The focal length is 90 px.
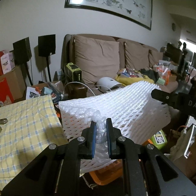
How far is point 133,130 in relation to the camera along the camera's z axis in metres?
0.132

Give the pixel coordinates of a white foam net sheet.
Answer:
(116, 104)

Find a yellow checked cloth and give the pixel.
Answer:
[20,120]

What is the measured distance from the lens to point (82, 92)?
50.6cm

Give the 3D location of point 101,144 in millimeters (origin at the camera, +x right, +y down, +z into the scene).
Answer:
(4, 60, 111)

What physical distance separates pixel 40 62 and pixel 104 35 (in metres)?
0.914

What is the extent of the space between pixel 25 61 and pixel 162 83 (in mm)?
1607

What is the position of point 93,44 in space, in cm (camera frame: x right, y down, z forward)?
(-5.1, -55.6, 85.3)

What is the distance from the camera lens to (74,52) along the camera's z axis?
0.861 m

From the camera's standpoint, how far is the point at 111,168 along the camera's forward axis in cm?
24.0

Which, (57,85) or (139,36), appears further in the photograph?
(139,36)

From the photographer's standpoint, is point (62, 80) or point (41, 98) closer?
point (41, 98)

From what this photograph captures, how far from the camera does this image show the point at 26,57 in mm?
576

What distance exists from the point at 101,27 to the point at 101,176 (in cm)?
143.1

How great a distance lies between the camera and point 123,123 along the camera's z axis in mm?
135

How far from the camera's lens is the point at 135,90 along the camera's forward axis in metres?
0.175

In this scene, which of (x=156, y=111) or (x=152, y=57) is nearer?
(x=156, y=111)

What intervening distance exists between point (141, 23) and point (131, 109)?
1923 mm

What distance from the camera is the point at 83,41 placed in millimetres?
803
